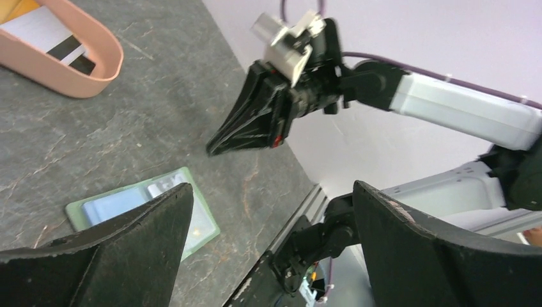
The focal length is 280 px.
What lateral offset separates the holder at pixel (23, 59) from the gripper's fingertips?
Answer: 23.1 centimeters to the left, approximately.
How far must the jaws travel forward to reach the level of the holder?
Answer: 15.1 centimeters or so.
